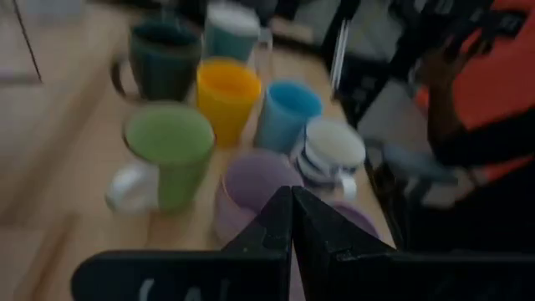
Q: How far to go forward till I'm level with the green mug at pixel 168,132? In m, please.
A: 0.191 meters
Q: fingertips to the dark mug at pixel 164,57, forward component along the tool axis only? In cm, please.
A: 26.8 centimeters
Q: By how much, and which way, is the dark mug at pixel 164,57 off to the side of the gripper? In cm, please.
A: left 14.5 centimeters
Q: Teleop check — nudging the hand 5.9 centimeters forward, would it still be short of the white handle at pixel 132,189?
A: yes
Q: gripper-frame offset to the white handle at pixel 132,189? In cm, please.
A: left 13.6 centimeters; down 6.0 centimeters; forward 12.3 centimeters
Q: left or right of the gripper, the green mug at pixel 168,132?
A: left
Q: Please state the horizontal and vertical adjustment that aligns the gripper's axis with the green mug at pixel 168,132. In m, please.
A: left 0.122 meters; down 0.025 meters
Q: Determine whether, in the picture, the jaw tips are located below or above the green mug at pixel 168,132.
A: below
